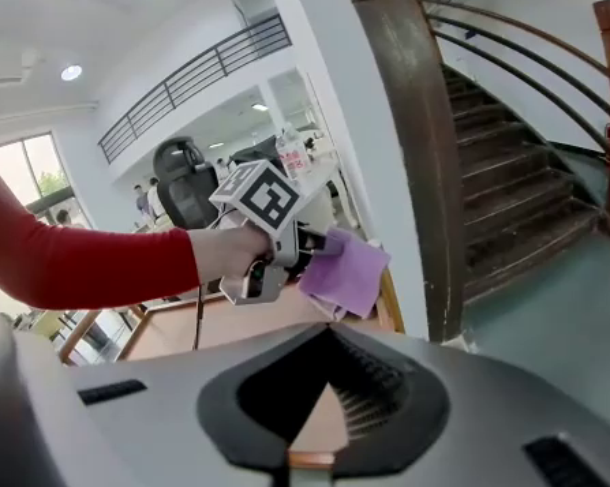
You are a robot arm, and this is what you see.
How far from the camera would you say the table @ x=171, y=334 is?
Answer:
~43.1 centimeters
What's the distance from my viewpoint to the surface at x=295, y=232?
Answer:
~25.7 centimeters
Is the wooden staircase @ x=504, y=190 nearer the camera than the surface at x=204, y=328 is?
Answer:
no
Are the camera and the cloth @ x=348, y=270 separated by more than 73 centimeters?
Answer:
no
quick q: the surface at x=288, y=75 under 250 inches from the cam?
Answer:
yes
